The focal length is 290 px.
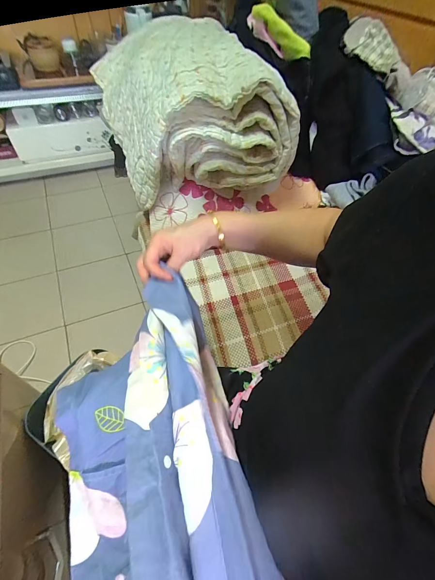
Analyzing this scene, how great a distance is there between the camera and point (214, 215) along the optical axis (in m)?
0.446

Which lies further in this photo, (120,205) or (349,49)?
(120,205)

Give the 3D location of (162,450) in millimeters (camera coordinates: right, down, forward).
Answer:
(-59, 170, 302)

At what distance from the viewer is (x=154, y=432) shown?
31.0cm

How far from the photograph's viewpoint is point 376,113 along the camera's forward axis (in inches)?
30.85

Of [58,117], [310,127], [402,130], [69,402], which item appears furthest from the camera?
[58,117]

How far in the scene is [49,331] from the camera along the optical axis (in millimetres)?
1079

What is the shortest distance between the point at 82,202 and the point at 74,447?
5.060 feet

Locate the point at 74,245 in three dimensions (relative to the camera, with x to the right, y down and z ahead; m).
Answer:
(-0.732, -0.227, 1.467)

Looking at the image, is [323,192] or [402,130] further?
[323,192]

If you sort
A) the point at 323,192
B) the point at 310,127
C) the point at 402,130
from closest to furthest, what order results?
the point at 402,130
the point at 310,127
the point at 323,192

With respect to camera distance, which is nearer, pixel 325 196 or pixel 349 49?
pixel 349 49

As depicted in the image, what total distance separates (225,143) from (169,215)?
233mm

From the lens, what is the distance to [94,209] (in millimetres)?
1637

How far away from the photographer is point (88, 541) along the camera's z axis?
39.6 centimetres

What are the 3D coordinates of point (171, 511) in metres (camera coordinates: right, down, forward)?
(-0.044, 0.211, 0.272)

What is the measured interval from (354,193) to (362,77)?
0.274 metres

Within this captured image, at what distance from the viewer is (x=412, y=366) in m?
0.201

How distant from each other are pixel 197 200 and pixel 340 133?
1.450ft

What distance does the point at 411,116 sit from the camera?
678 mm

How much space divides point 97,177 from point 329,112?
1.339m

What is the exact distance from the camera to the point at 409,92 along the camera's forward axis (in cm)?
64.8

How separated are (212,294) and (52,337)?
69.1 cm
